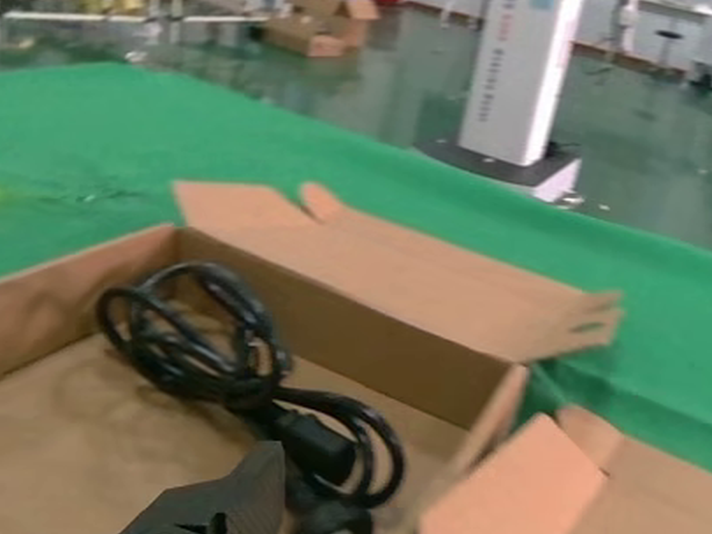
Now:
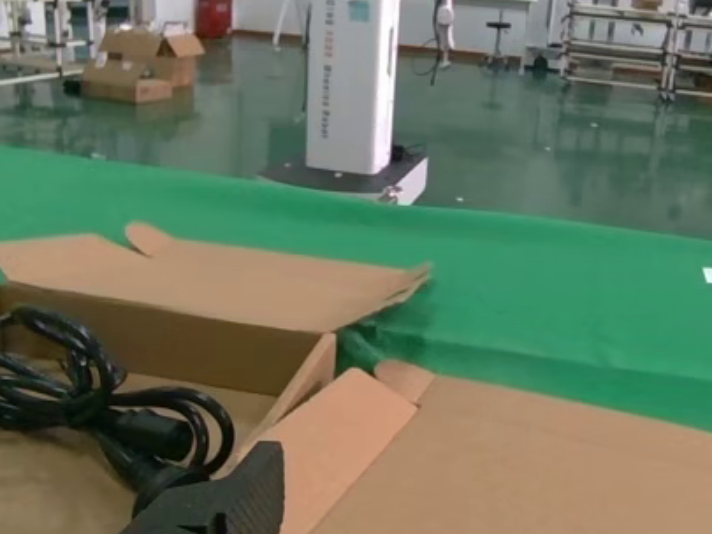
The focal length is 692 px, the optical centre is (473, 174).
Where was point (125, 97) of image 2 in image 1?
[300, 49]
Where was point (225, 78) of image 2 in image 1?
[391, 45]
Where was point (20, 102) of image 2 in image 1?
[208, 39]
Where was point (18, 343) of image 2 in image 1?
[185, 293]
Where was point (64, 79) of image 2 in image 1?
[249, 24]
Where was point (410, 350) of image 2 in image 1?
[594, 396]
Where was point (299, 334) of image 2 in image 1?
[484, 357]
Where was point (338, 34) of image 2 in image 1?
[515, 19]
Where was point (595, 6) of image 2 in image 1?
out of view
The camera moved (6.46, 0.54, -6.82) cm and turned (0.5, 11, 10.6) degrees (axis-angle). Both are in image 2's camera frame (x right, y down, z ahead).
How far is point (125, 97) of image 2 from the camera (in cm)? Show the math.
Same point in image 1: (300, 49)
Lens distortion: small
Without the rotation = (300, 49) rotated by (-0.5, -11, -10.6) degrees = (129, 95)
Shift in x = 129 - 125 = 4 px, too small to triangulate
Estimated depth ≈ 470.0 cm
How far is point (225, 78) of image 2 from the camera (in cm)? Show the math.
Same point in image 1: (391, 45)
Lens distortion: small
Without the rotation = (391, 45) rotated by (-0.5, -11, -10.6) degrees = (229, 76)
Shift in x = 229 - 225 = 4 px, too small to triangulate
Estimated depth ≈ 560.1 cm
